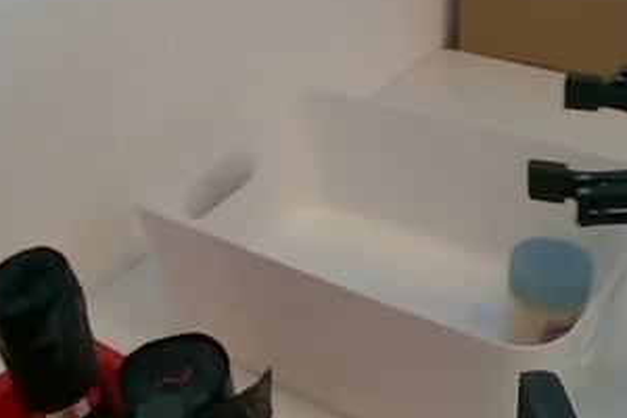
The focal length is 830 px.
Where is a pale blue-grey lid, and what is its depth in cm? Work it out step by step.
Position in the image: (548, 268)
Edges: (511, 269), (592, 278)
Size in pixels = √((592 - 511)² + (278 - 269)²) = 81 px
True size ≈ 4.6 cm
Distance = focal length · true size / size in pixels = 830 · 4.6 / 81 = 47.1 cm
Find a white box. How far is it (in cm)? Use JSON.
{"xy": [339, 245], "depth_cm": 64.9}
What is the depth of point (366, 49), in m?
0.85
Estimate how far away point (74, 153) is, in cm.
57.6
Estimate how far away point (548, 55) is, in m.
0.89
